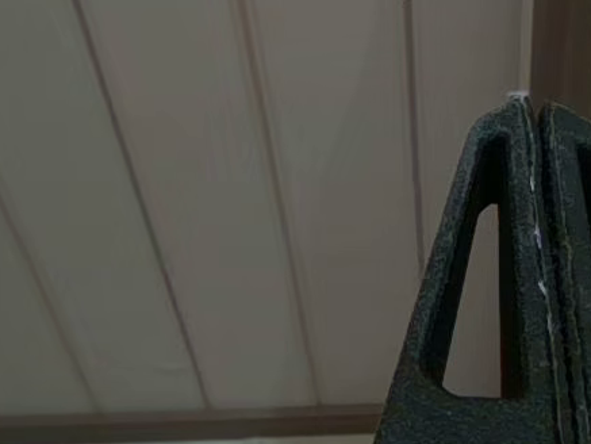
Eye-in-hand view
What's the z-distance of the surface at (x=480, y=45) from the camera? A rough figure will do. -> I'd say 59 cm.
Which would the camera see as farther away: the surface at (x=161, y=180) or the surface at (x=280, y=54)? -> Looks like the surface at (x=161, y=180).
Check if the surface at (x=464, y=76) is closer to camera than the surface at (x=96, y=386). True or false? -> True.
